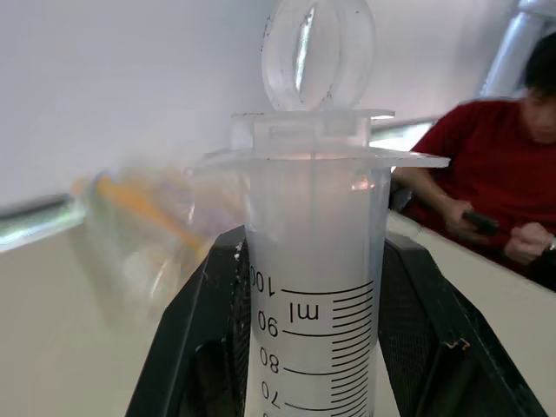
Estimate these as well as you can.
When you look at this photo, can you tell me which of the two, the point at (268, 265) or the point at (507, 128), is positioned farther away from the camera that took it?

the point at (507, 128)

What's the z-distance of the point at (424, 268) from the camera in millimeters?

about 74 millimetres

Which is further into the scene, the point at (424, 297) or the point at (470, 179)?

the point at (470, 179)

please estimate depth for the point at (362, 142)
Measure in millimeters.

about 78 millimetres

